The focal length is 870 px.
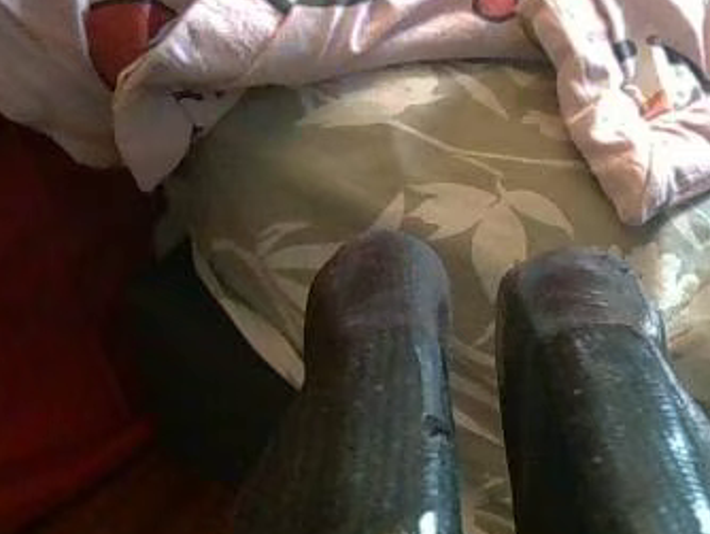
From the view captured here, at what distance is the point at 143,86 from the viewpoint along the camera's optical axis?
0.455 meters

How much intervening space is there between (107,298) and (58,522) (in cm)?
22.1

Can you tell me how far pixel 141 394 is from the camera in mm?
803

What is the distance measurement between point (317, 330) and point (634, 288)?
32 mm

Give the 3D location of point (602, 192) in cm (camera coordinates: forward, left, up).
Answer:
(44.3, -13.0, 3.9)

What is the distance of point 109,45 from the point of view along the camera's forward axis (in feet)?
1.643

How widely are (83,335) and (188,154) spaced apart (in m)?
0.264

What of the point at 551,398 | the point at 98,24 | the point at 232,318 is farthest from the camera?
the point at 232,318

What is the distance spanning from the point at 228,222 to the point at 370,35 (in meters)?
0.155

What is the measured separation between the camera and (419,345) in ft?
0.261

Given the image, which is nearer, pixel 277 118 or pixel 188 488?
pixel 277 118

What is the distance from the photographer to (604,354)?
0.230 ft

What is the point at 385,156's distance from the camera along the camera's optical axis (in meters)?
0.482

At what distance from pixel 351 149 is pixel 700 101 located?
201mm

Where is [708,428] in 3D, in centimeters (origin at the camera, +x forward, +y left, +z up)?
(6.5, -2.7, -1.2)

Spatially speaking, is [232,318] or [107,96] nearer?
[107,96]

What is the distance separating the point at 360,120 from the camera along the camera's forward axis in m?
0.491

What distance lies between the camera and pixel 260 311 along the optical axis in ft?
1.917

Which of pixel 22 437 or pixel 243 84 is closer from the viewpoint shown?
pixel 243 84

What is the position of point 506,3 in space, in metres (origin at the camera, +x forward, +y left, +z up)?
(0.505, -0.091, 0.158)

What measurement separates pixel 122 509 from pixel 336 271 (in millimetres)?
780

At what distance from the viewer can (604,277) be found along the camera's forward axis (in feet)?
0.270

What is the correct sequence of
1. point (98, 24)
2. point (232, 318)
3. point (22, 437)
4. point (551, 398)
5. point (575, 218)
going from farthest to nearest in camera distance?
point (22, 437), point (232, 318), point (98, 24), point (575, 218), point (551, 398)
